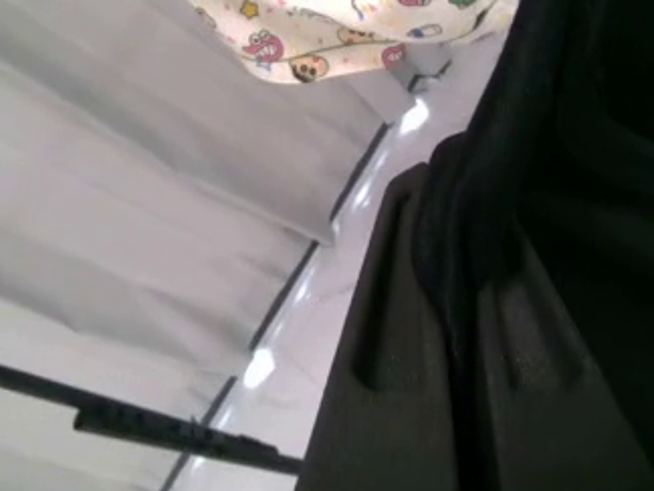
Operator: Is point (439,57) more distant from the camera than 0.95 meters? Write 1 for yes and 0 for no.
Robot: 1
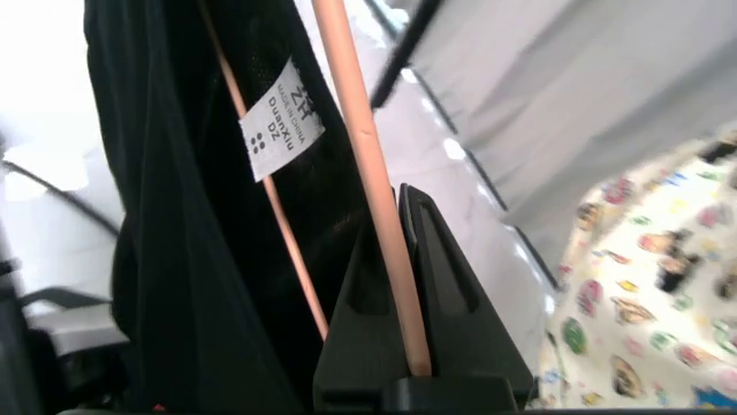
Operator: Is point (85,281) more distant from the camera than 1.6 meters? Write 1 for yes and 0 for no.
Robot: 0
